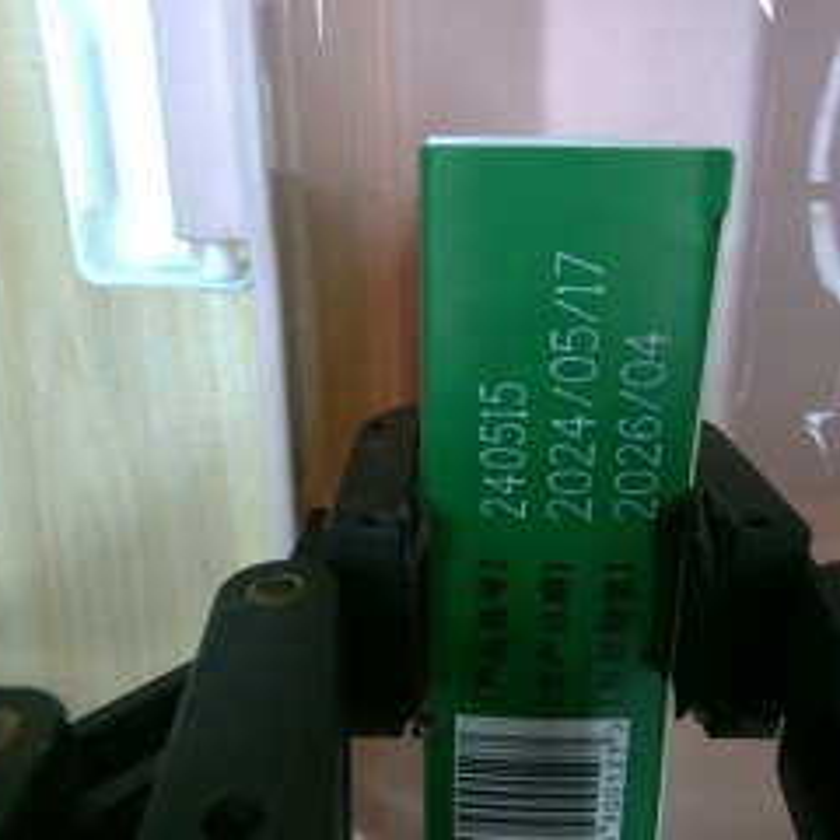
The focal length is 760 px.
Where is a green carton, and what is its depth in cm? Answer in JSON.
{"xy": [572, 474], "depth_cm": 7.7}
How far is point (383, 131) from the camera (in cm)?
20.1
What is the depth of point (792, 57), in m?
0.197
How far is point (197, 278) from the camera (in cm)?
10.1
